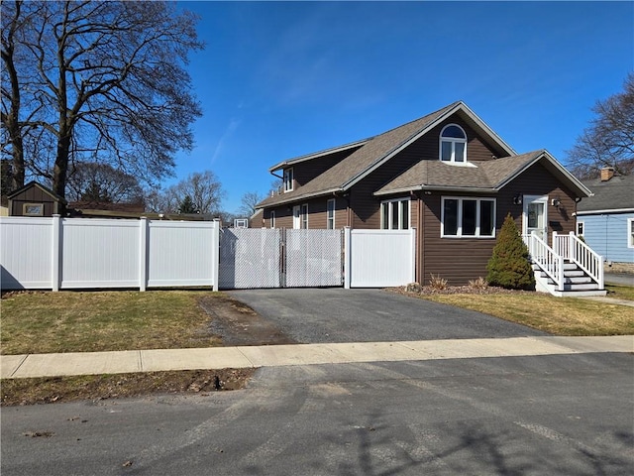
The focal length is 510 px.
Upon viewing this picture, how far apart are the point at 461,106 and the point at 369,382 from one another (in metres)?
15.8

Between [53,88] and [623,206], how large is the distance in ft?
106

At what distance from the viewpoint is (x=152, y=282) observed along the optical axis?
1435 centimetres

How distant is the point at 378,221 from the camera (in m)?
19.8

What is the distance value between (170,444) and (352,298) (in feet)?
32.7

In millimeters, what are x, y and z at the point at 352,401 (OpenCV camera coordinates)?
(403, 1870, 5848)

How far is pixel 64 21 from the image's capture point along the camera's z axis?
26.3 metres

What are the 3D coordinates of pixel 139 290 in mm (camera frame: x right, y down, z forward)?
(-4969, 1453, 14242)

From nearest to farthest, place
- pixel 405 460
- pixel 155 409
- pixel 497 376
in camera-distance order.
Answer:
pixel 405 460 → pixel 155 409 → pixel 497 376

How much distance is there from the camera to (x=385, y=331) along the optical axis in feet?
33.0

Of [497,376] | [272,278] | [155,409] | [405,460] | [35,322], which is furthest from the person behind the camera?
[272,278]

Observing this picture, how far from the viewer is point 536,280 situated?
1706 centimetres

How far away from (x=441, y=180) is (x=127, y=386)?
44.6ft

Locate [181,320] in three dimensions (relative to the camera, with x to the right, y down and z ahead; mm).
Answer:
(-2699, 1651, 10172)

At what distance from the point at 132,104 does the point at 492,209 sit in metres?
20.8

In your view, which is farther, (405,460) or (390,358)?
(390,358)

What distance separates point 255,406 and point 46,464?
7.03ft

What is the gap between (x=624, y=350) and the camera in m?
9.11

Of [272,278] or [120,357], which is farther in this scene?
[272,278]

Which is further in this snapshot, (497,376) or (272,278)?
(272,278)

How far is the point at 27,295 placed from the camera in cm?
1272

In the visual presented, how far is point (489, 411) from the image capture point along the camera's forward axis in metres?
5.61

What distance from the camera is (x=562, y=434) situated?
4.95 meters
